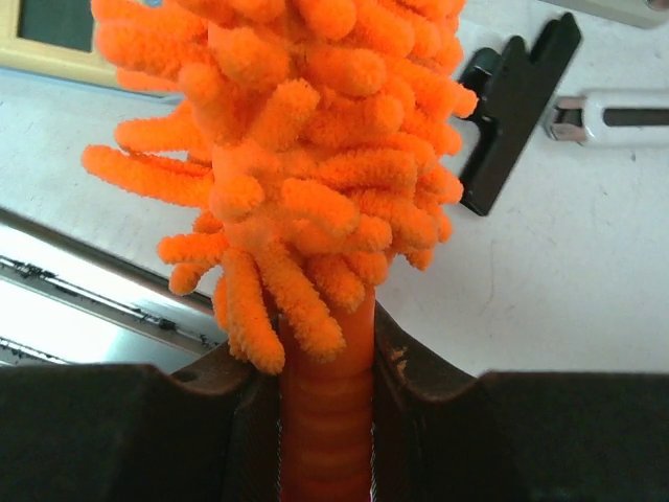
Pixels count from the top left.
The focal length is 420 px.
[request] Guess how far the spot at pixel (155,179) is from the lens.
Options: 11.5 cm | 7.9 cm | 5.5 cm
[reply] 7.9 cm
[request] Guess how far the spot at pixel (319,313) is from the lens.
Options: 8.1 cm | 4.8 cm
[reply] 8.1 cm
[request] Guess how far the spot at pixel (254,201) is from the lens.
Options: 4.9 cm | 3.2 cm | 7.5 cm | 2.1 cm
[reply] 7.5 cm
